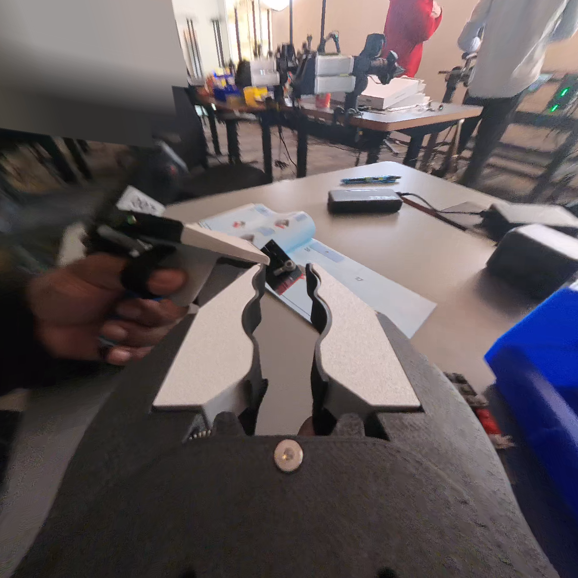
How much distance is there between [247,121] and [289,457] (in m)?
1.64

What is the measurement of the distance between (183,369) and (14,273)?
0.745 ft

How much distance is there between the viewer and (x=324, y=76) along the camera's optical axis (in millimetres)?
1011

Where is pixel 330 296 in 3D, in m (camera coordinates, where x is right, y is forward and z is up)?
(0.018, 0.106, -0.003)

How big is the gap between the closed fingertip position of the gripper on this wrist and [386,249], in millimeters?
263

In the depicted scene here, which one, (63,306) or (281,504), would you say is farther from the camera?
(63,306)

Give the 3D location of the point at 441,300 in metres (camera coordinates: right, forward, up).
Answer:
(0.182, 0.289, -0.013)

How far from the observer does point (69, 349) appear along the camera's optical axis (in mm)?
191

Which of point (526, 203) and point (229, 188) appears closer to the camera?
point (229, 188)

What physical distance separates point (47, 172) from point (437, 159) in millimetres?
4566

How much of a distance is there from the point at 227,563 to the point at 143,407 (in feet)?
0.13

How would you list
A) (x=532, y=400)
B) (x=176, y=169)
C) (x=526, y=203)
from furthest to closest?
(x=526, y=203) > (x=176, y=169) > (x=532, y=400)

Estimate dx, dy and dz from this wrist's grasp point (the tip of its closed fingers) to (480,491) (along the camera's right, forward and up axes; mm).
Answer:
(41, -103, -56)

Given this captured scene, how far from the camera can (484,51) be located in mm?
1518

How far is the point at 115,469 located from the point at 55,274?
0.19 m

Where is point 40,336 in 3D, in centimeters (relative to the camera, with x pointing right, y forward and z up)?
(-18.8, 18.3, -3.6)

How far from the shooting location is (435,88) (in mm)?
3127

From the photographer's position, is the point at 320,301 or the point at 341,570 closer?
the point at 341,570

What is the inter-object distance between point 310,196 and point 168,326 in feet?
1.30

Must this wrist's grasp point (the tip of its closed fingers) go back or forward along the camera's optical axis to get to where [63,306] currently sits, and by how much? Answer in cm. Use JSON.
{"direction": "forward", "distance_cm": 2.2}

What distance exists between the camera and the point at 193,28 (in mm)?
4701

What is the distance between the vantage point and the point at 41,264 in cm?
147.5

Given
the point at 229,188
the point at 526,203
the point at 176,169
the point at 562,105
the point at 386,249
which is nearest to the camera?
the point at 176,169

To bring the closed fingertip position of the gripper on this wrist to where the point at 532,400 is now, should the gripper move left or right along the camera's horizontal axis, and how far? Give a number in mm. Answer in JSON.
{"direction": "right", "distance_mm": 164}

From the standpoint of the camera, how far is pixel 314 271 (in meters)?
0.12

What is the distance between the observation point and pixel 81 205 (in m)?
1.67

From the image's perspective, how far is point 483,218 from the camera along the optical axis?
1.395 ft
